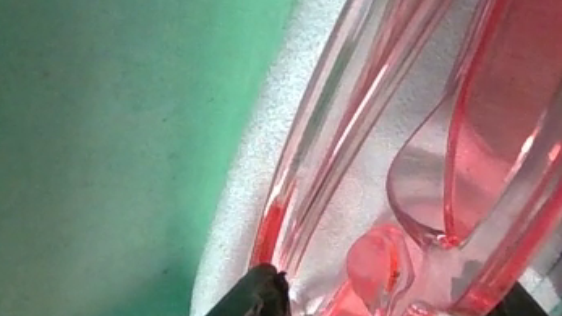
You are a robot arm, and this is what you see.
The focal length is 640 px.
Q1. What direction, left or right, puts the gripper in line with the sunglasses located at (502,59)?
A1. right

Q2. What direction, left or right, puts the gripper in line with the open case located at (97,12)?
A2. left

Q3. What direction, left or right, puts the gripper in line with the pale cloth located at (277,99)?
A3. left

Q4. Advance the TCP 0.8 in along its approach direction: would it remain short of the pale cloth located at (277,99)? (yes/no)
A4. yes

